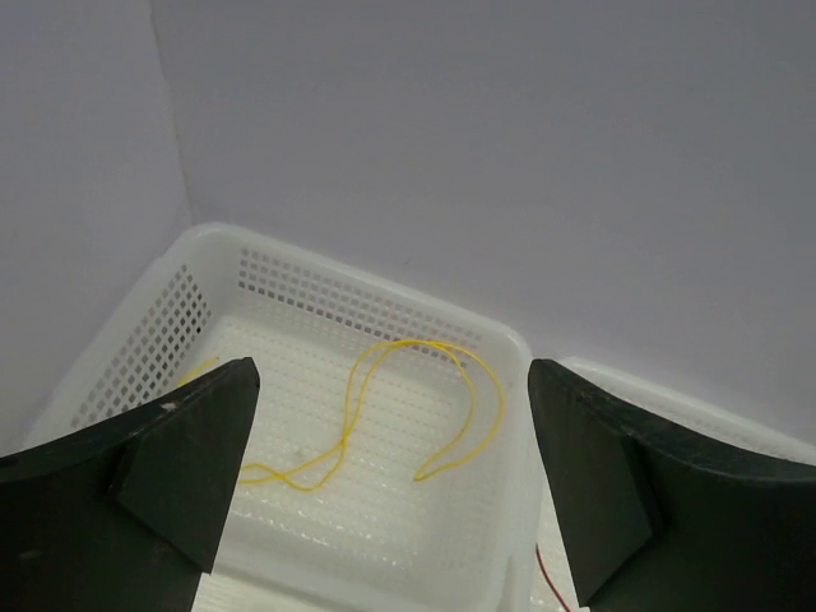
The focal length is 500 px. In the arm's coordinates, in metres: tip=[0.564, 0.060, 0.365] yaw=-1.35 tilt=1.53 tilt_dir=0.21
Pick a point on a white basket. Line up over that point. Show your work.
White basket: at (380, 541)
Spot straight below the gripper: (310, 568)
Error right in the picture ≈ 0.059 m
Error up in the picture ≈ 0.025 m
Picture right, in the arm's axes = (cos(yaw), sin(yaw)) = (cos(-1.35), sin(-1.35)) = (0.219, -0.976)
Picture up, in the arm's axes = (-sin(yaw), cos(yaw)) = (0.976, 0.219)
Move = error right * picture right + error up * picture up = 0.059 * (0.219, -0.976) + 0.025 * (0.976, 0.219) = (0.037, -0.052) m
Target = tip + move = (0.564, 0.060) + (0.037, -0.052) = (0.601, 0.008) m
Distance to move = sqrt(0.037^2 + (-0.052)^2) = 0.064 m
Lined up before moving (within 0.02 m)? 0.064 >= 0.02, so no
